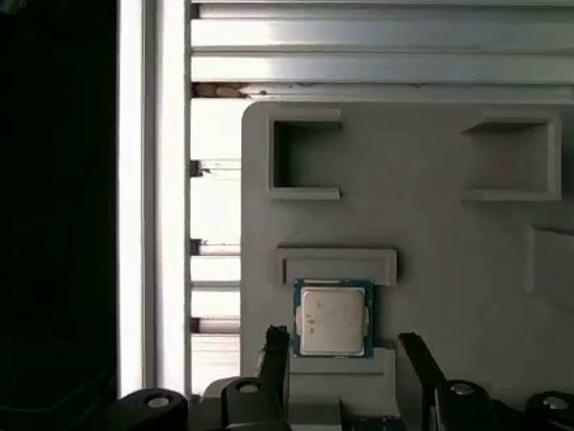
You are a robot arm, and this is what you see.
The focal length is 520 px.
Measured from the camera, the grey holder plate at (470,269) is 10 in away.
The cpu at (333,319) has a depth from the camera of 10 in.
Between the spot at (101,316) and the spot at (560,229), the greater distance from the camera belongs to the spot at (101,316).
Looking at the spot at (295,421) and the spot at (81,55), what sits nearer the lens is the spot at (295,421).
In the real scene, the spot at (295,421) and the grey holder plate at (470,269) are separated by 4 in, point to point.
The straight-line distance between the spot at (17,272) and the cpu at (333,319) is 43 in.
